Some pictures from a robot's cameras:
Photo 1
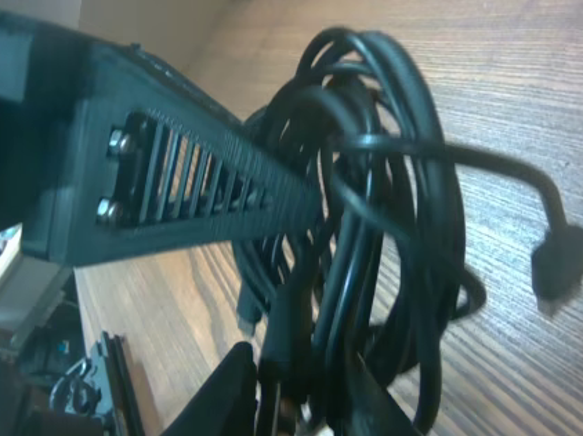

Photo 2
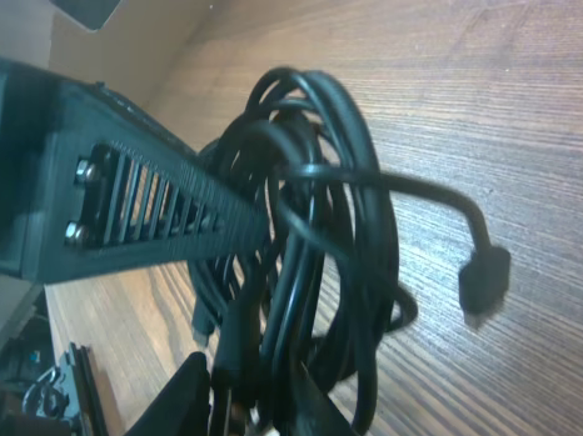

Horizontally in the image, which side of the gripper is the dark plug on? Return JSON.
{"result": "right"}

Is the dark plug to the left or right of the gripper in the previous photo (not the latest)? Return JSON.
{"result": "right"}

